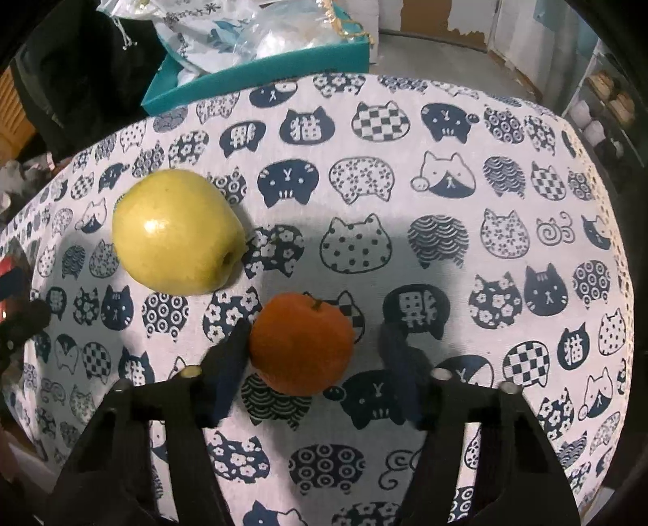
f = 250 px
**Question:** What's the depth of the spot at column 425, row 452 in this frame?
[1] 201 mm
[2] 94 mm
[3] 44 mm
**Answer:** [3] 44 mm

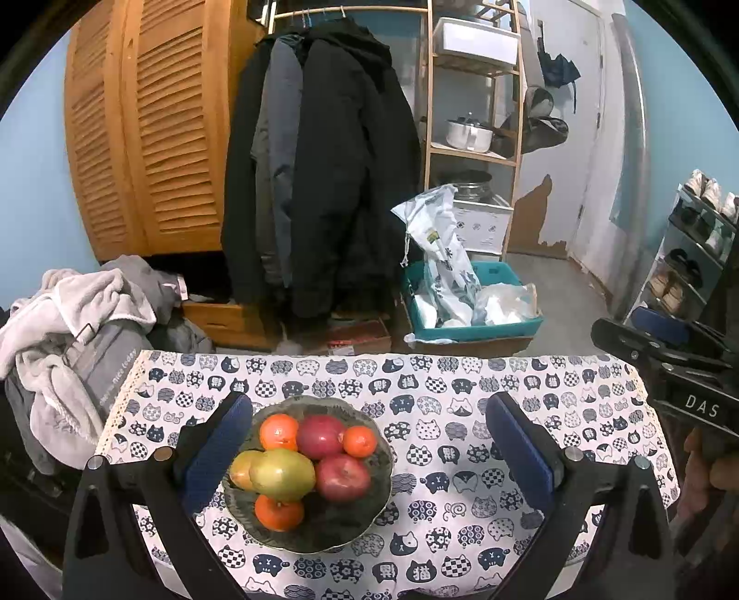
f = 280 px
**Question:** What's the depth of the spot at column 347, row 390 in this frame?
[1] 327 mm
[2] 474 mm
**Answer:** [2] 474 mm

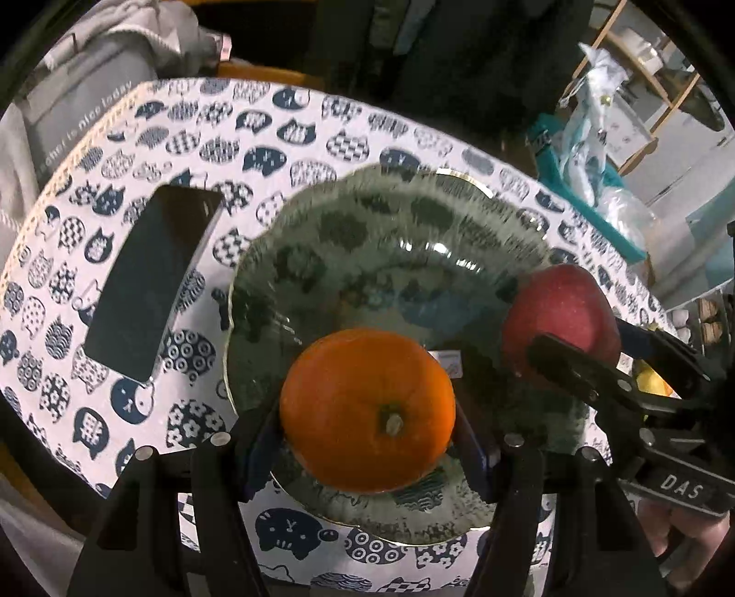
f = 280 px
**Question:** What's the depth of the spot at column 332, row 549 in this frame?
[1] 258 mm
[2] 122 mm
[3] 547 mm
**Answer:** [2] 122 mm

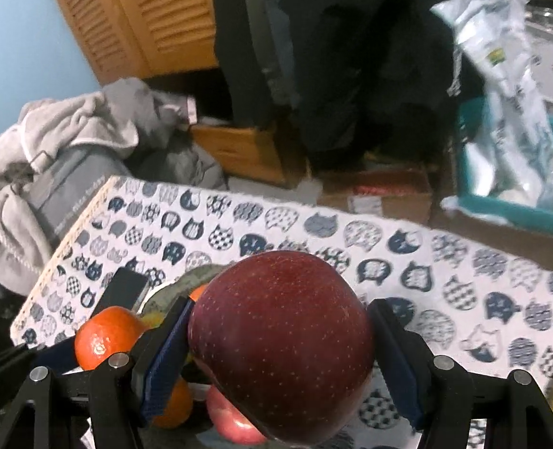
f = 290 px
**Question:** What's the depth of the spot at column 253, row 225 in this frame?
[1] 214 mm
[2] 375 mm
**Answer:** [2] 375 mm

